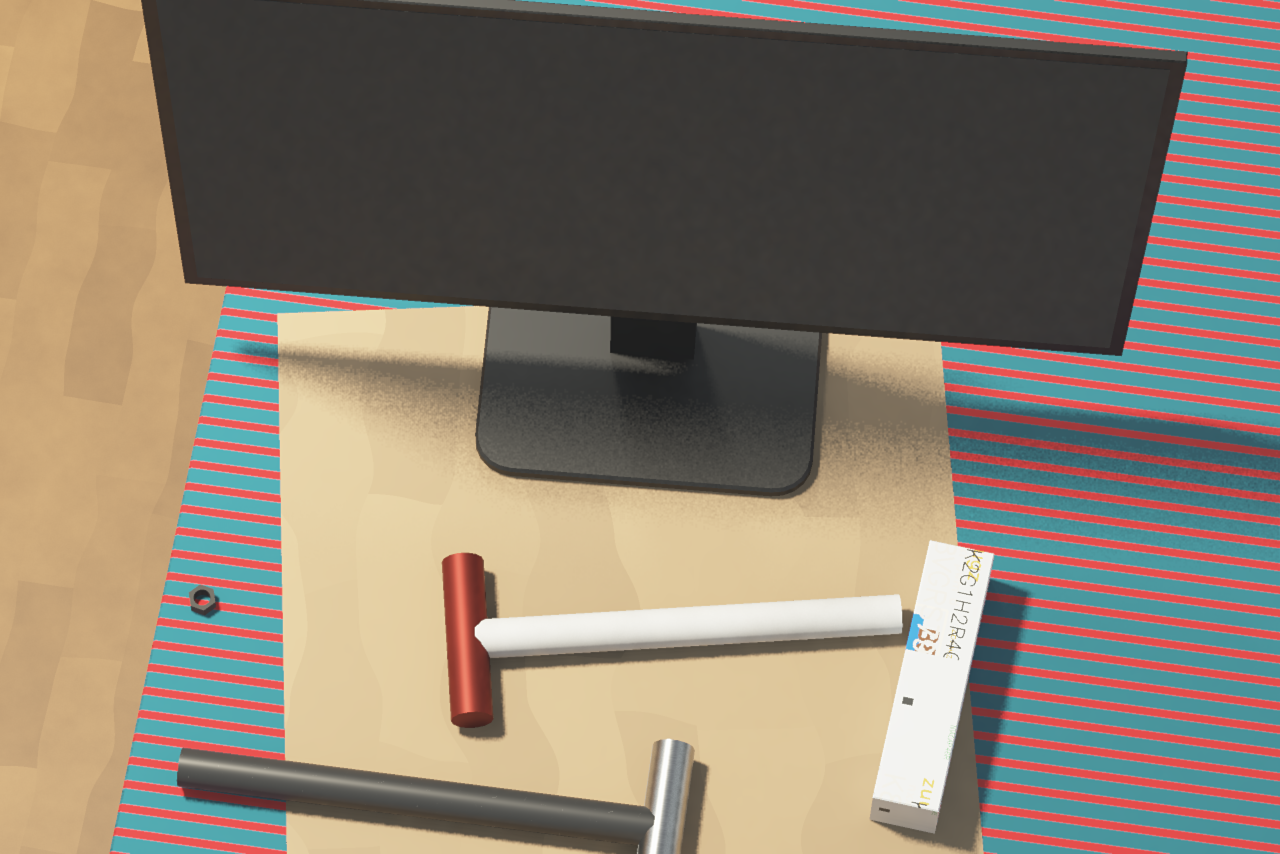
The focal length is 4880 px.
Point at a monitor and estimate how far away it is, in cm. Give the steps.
Pixel: (663, 202)
Opposite edges: (174, 212), (1137, 285)
Span in the image = √((1137 − 174)² + (285 − 212)²) = 966 px
Physical span ≈ 60.2 cm
Depth = focal length × physical span / span in the image = 4880 × 60.2 / 966 = 304.1 cm
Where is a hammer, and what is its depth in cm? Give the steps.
Pixel: (624, 630)
Opposite edges: (446, 641), (901, 615)
Span in the image = √((901 − 446)² + (641 − 615)²) = 456 px
Physical span ≈ 28.9 cm
Depth = focal length × physical span / span in the image = 4880 × 28.9 / 456 = 309.3 cm
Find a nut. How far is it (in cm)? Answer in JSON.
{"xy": [199, 592], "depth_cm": 312.3}
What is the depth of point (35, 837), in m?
4.05
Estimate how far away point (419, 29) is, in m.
2.82
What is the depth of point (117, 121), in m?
4.35
